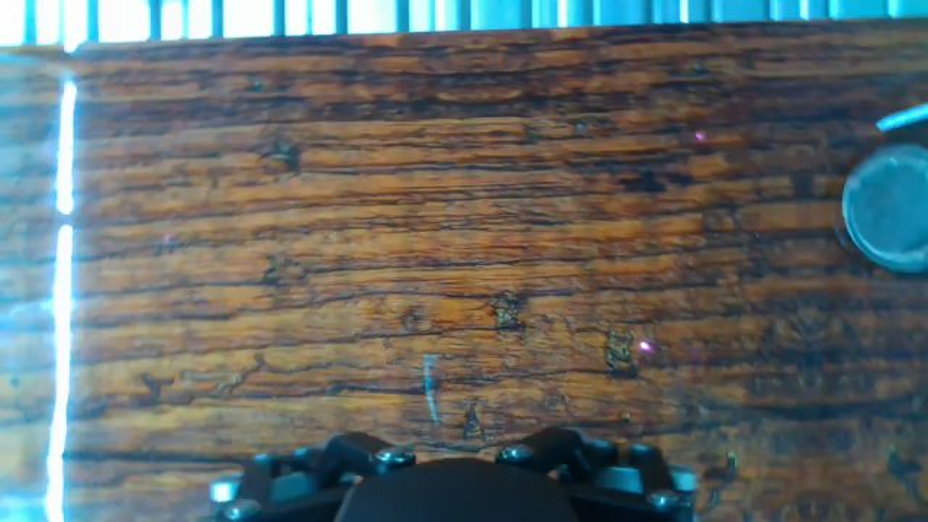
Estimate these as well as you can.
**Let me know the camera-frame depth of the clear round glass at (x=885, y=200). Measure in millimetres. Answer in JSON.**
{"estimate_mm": 429}

